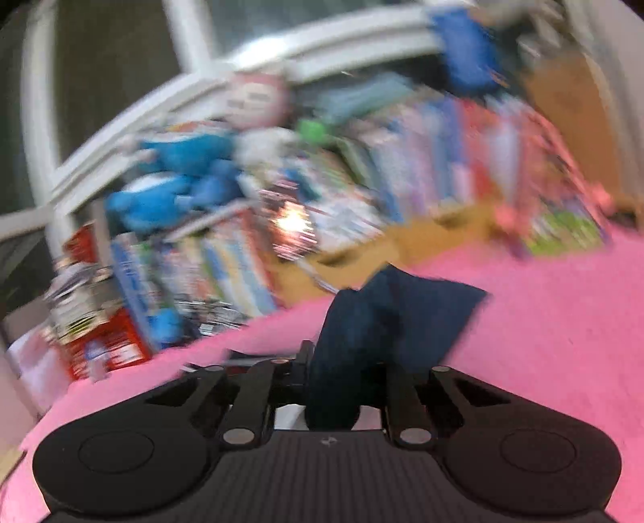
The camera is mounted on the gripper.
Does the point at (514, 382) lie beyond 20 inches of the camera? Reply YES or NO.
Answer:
NO
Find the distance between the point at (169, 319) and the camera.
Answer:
about 22.8 inches
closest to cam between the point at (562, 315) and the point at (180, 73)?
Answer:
the point at (562, 315)
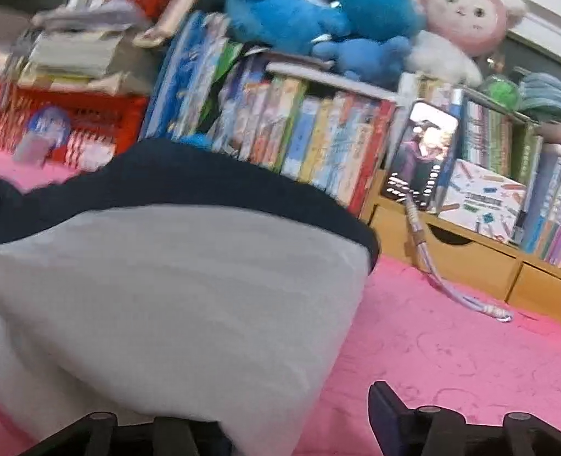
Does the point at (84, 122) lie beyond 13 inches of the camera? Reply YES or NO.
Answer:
YES
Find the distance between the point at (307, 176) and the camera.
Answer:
about 25.5 inches
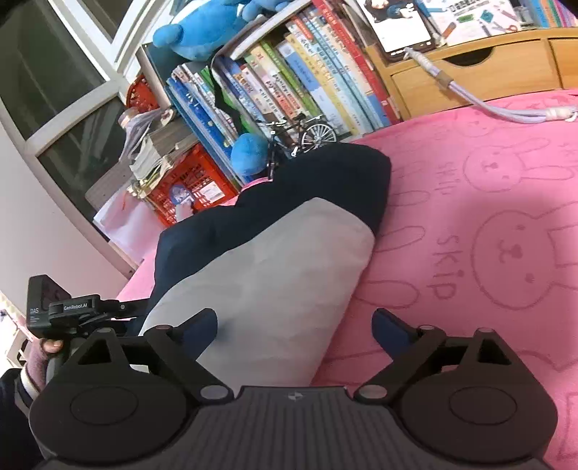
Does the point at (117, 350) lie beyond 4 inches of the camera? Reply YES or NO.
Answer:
NO
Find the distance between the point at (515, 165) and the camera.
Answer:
about 6.6 inches
